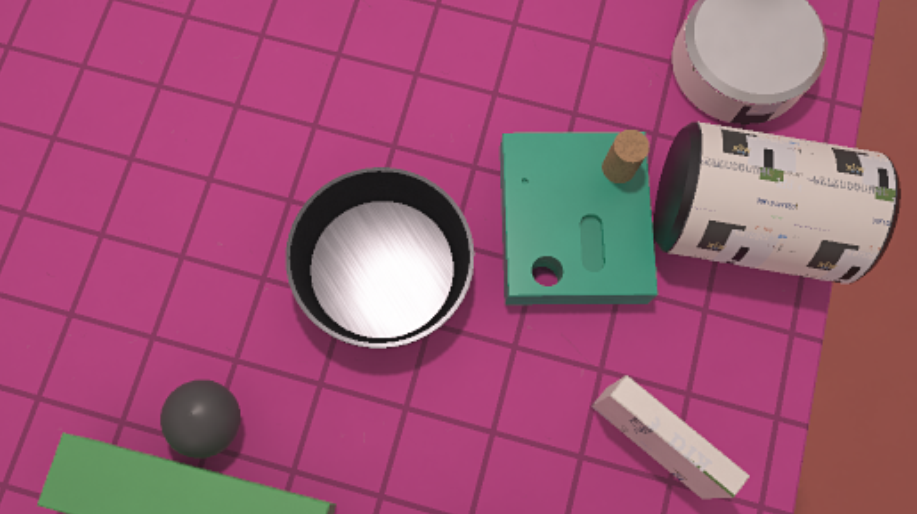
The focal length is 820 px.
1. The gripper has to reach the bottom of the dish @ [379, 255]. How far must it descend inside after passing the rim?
2.7 cm
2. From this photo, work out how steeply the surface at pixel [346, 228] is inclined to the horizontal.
0°
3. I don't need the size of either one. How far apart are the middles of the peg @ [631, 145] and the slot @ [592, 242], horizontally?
5.0 cm
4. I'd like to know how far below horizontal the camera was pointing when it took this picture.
73°
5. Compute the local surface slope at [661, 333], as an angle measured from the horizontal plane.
0°
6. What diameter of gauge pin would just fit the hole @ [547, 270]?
1.8 cm
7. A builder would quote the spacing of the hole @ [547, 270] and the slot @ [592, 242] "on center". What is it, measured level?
3.1 cm
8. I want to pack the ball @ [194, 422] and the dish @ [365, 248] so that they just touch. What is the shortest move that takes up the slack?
5.9 cm
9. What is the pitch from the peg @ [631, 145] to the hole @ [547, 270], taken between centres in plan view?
7.7 cm
